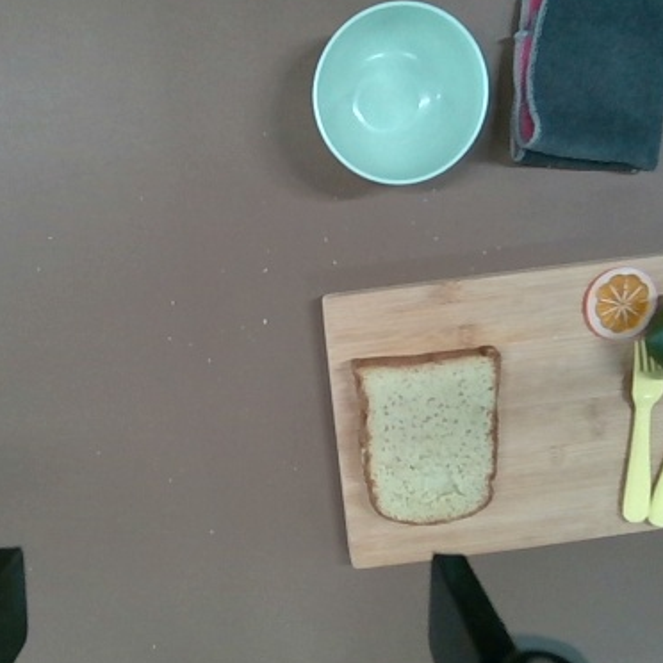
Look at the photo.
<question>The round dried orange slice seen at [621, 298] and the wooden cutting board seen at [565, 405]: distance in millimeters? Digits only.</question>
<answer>96</answer>
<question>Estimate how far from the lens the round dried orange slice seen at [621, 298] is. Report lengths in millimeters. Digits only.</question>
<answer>535</answer>
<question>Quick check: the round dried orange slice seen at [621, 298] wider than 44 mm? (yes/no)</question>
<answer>Yes</answer>
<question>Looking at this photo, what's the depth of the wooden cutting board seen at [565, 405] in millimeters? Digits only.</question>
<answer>559</answer>
